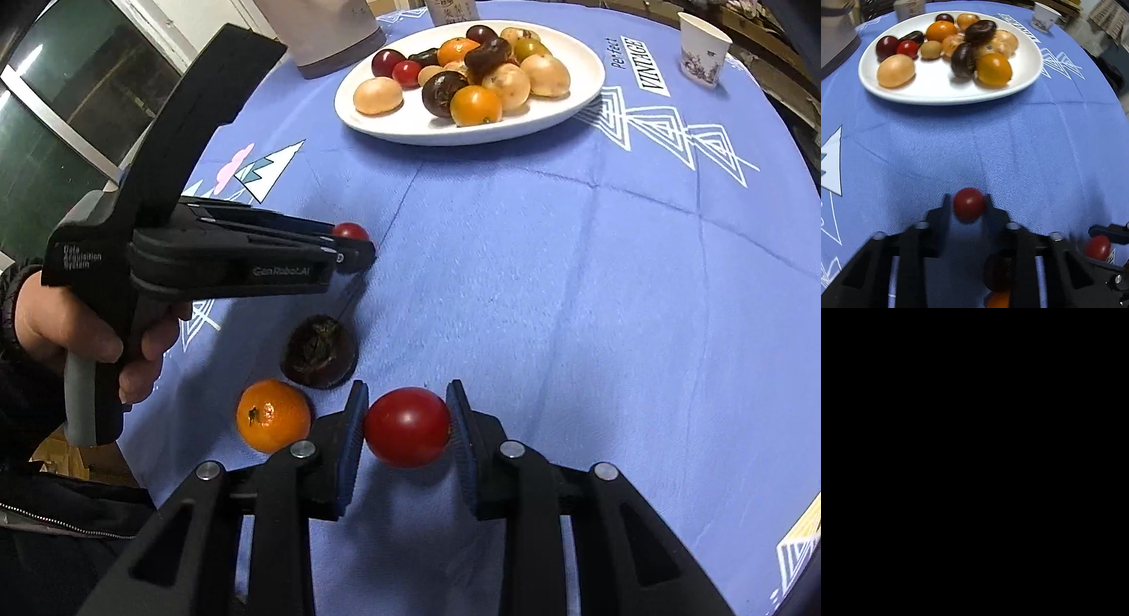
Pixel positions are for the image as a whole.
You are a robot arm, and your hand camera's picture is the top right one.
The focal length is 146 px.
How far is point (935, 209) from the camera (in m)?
0.098
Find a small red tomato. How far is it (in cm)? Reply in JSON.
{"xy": [969, 203], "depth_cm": 10.8}
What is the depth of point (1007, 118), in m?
0.150
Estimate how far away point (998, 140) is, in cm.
14.3
